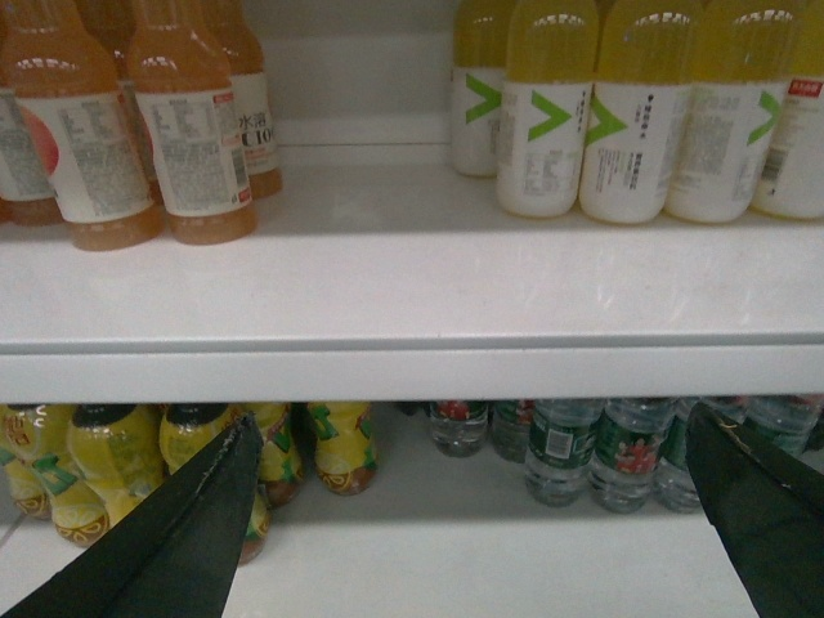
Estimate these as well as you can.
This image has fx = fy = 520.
How far is the green label at pixel column 627, row 451 from my fingertips? Give it in cm. Roughly is fine. 43 cm
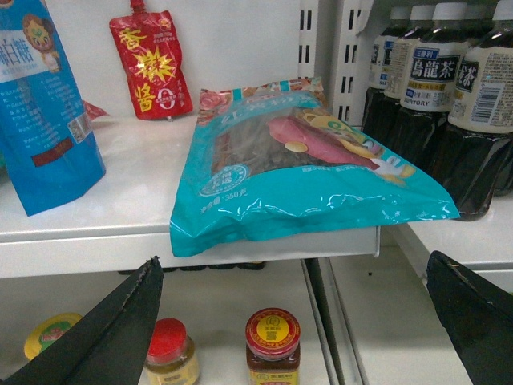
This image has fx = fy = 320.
How far is the bottle at pixel column 473, row 151 from my fingertips? Give it in cm. Roughly is fine. 30 cm
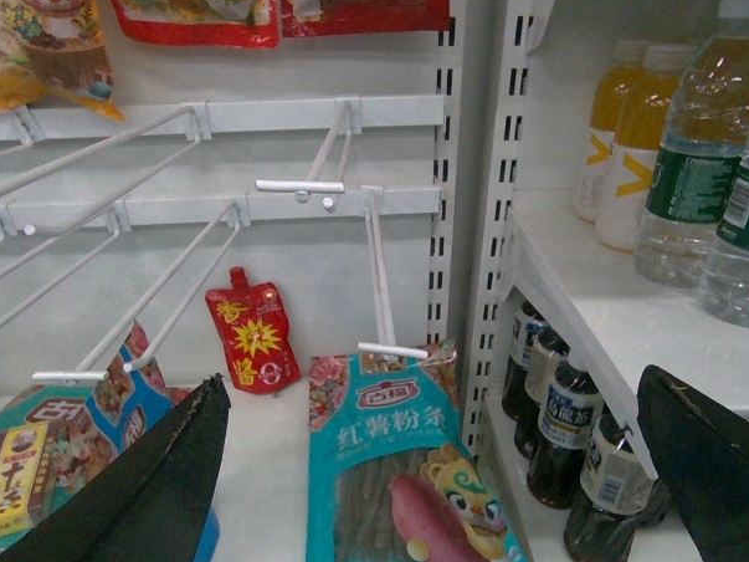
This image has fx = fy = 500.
How far is the bottle at pixel column 717, row 101 from my fingertips? Give it in cm. Roughly is fine. 38 cm
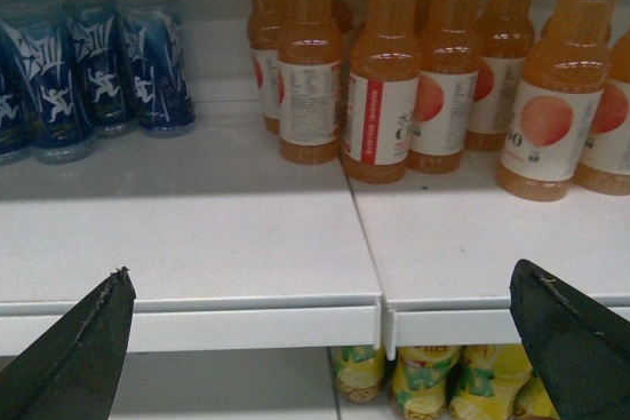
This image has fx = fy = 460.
How far is the bottle at pixel column 566, row 66 from my fingertips? Give it in cm. Roughly is fine. 37 cm
